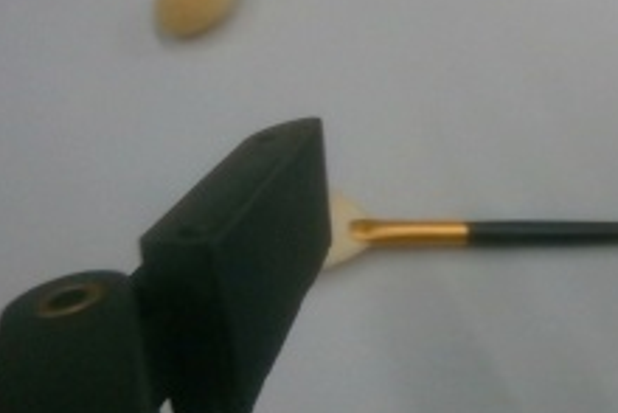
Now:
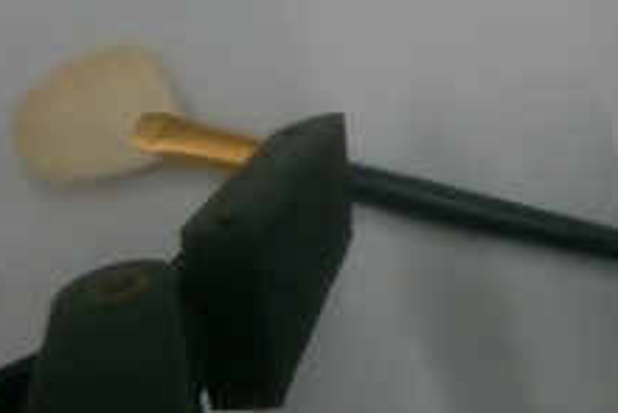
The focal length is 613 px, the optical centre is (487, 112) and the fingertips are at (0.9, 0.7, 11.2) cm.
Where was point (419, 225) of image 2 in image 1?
[502, 252]
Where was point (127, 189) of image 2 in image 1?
[350, 273]
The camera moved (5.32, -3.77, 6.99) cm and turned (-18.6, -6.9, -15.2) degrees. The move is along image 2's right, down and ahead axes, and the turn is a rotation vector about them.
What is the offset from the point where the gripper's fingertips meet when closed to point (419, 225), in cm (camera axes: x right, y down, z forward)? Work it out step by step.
In image 1: (502, 252)
Lens distortion: small
Without the rotation = (502, 252) rotated by (18.6, 6.9, 15.2) degrees = (564, 62)
Parallax in y = 62 - 225 = -163 px
Pixels from centre = 62 - 112 = -50 px
Depth = (focal length * move down - pixels from centre * move ahead) / parallax = (613 * (-3.77) - (-50) * 6.99) / (-163) = (-2311.01 - (-349.5)) / (-163) = -1961.51 / (-163) = 12.0 cm
Right of the camera = (x - centre x) * depth / focal length = (419 - 487) * 12.0 / 613 = -1.3 cm
Down from the camera = (y - centre y) * depth / focal length = (225 - 112) * 12.0 / 613 = 2.2 cm
Offset = (right, down, depth) - fingertips = (-1.3, 2.2, 12.0) - (0.9, 0.7, 11.2) = (-2.2, 1.5, 0.8) cm
Between the fingers? maybe
